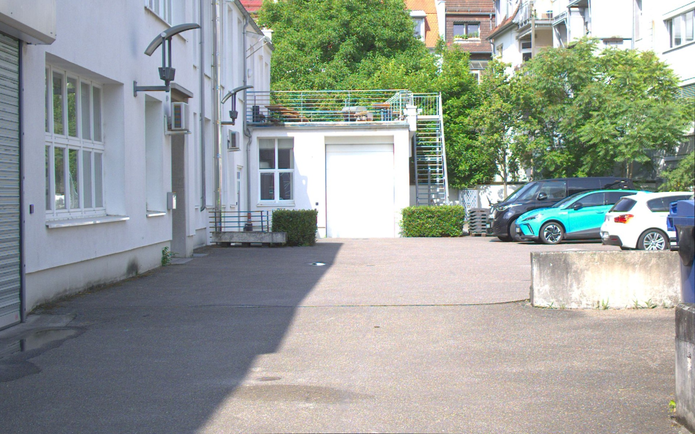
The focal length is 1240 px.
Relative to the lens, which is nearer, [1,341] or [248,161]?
[1,341]

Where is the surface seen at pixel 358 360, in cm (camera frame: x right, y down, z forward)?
(12, 132, 1110)

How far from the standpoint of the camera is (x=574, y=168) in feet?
169

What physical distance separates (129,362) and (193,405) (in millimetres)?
2481

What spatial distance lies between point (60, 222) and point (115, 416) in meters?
7.61

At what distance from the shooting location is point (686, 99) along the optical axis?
1965 inches

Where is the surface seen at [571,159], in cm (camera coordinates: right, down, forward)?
(928, -216, 5093)

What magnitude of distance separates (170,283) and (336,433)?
11656mm

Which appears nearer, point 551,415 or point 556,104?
point 551,415

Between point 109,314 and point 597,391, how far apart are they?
7.52 metres

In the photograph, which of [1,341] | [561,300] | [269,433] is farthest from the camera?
[561,300]

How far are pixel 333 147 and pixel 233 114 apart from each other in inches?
277

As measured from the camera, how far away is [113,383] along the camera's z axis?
9872mm

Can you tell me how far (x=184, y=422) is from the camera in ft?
26.6

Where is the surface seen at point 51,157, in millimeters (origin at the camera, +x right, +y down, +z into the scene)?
(-3591, -675, 15188)

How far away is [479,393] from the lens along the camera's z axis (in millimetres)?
8971

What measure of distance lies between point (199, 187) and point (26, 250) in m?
13.3

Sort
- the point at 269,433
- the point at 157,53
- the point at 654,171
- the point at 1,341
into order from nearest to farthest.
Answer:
the point at 269,433, the point at 1,341, the point at 157,53, the point at 654,171

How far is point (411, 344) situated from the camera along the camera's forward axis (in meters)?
11.9

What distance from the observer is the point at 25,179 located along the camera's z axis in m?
14.3

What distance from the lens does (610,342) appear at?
1184 centimetres

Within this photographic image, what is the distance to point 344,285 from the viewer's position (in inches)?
743

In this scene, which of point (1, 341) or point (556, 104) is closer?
point (1, 341)
